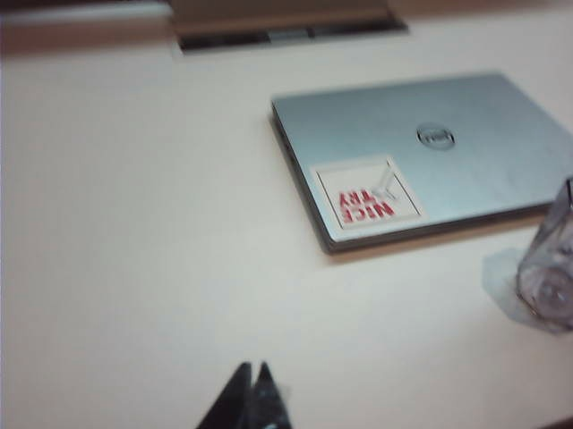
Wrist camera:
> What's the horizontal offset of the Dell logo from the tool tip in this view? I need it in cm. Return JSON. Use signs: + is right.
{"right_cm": 16.2}
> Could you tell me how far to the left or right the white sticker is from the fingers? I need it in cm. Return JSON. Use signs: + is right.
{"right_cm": 7.7}
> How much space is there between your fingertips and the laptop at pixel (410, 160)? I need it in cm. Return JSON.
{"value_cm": 36.7}
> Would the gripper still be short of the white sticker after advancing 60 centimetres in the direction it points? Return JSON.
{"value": false}
